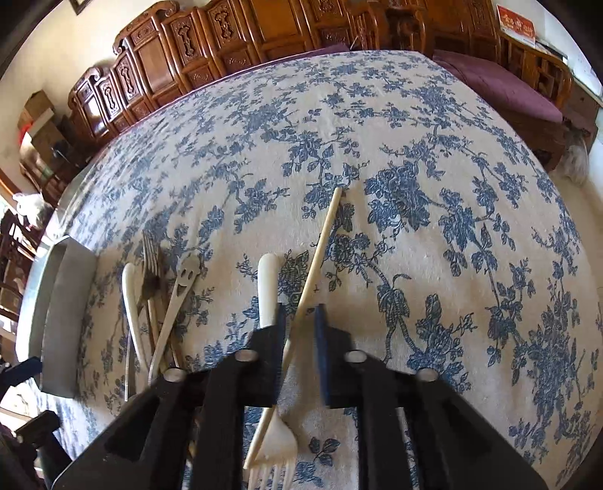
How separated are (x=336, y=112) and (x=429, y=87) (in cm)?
16.3

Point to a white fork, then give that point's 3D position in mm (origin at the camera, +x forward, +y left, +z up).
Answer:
(268, 286), at (136, 19, -19)

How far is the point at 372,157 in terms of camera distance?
0.180 metres

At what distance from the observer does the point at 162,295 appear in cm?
16.7

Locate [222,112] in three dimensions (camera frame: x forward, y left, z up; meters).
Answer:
(0.313, 0.127, 0.233)

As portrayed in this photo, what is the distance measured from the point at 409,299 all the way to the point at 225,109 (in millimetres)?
378

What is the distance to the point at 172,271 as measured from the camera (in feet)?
0.579

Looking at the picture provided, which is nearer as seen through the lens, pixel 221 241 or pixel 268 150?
pixel 221 241

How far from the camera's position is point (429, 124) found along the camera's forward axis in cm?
18.7

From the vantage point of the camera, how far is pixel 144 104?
0.956m

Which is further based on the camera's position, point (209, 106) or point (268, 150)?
point (209, 106)

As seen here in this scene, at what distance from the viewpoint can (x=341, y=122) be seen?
216 mm

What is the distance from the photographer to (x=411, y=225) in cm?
14.2

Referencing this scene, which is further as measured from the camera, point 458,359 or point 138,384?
point 138,384

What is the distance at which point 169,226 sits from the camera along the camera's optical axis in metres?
0.204

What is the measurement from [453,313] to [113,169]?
24.30 inches

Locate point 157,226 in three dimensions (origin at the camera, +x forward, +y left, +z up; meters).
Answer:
(0.211, 0.150, 0.029)

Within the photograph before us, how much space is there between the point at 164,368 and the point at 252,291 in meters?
0.090
